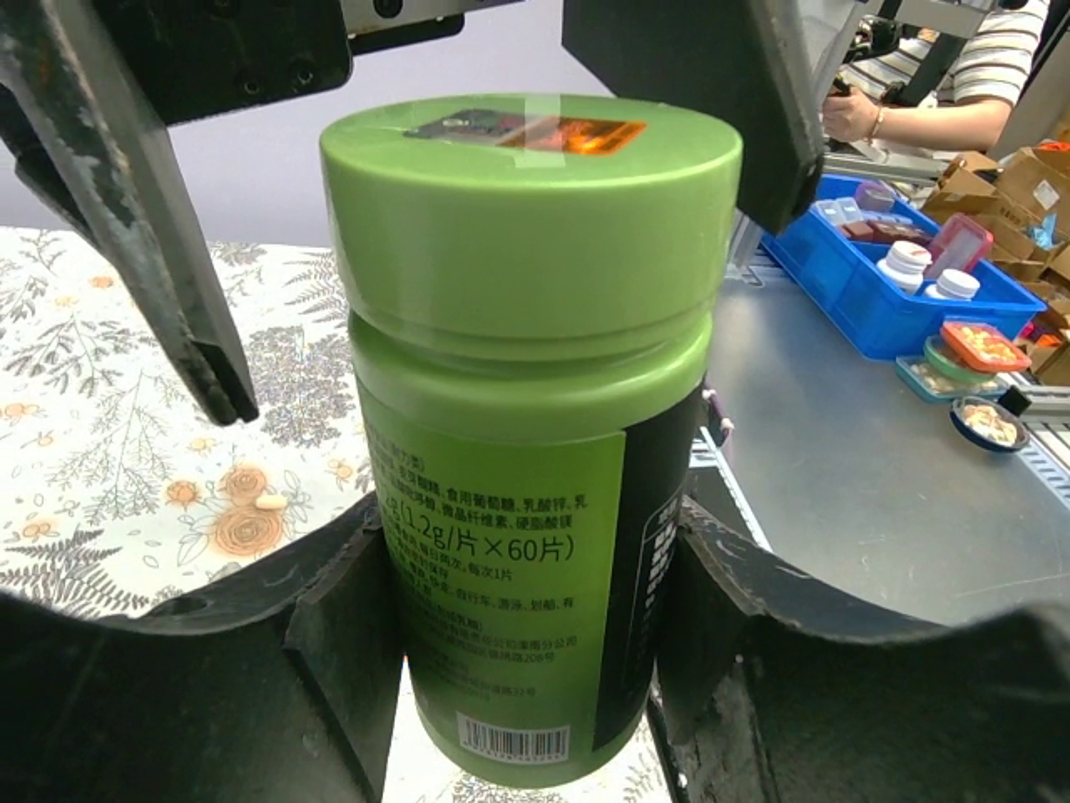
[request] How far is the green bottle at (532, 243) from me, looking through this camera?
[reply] About 2.4 inches.
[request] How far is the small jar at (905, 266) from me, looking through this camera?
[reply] About 27.3 inches.
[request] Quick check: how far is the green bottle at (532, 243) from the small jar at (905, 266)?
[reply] About 29.9 inches.
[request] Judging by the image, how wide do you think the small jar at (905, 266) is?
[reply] About 1.7 inches.
